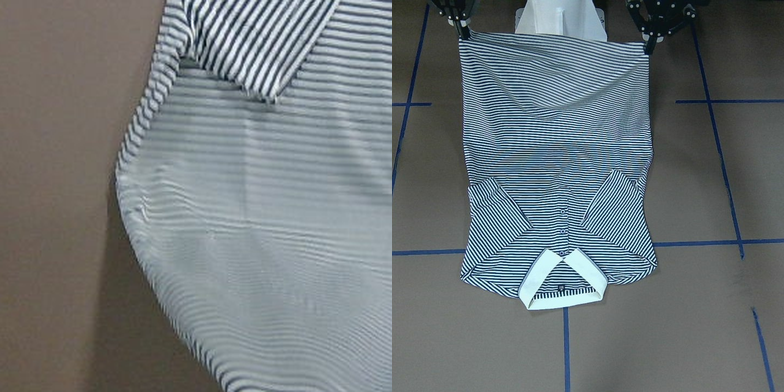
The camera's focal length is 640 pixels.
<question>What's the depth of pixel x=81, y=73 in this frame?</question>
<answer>429 mm from the camera.</answer>
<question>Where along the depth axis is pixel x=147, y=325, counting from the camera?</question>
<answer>It's roughly 420 mm from the lens.</answer>
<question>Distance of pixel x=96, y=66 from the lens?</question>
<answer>The depth is 430 mm.</answer>
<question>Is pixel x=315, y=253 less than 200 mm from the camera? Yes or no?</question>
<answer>no</answer>
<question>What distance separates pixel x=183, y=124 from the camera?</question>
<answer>Depth: 425 mm.</answer>
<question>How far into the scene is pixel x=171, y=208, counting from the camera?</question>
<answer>About 415 mm from the camera.</answer>
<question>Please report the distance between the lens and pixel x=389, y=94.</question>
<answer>Around 438 mm.</answer>
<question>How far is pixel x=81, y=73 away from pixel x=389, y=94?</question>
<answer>~211 mm</answer>
